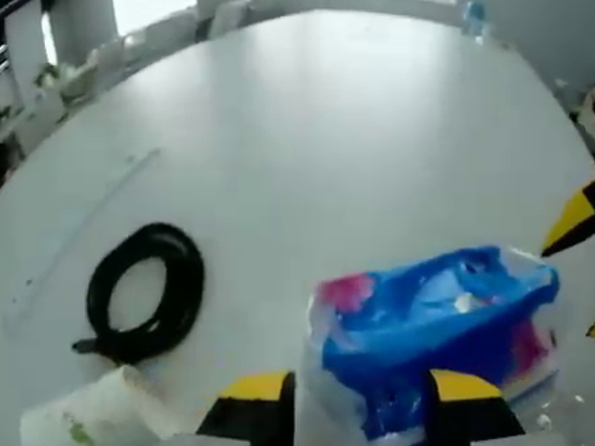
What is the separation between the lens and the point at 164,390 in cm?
13.9

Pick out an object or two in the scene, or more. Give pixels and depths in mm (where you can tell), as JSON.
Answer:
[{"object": "white paper cup", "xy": [81, 430]}, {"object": "blue tissue pack", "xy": [435, 327], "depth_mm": 112}, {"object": "black coiled cable", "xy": [142, 287]}, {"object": "white round table", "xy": [319, 135], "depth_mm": 303}]

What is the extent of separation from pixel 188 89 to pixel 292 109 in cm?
27.3

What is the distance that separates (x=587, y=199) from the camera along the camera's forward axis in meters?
0.108

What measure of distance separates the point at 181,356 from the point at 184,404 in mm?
30

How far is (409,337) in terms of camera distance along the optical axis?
110 mm

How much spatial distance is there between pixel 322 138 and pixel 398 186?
107mm

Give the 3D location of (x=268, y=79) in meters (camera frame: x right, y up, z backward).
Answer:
(-0.059, 0.248, -0.459)

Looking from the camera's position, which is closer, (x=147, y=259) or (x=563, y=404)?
(x=563, y=404)

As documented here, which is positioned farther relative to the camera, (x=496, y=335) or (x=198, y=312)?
(x=198, y=312)

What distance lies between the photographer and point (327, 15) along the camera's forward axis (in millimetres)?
1214

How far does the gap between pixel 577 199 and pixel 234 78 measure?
54.3 centimetres

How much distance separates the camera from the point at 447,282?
0.511 ft

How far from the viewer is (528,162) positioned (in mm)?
254

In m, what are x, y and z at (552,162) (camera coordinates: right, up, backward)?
(0.313, 0.089, -0.254)

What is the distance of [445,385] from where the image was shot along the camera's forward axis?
0.079 metres

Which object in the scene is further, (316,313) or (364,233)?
(364,233)

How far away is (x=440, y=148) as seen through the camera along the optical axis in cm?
27.4
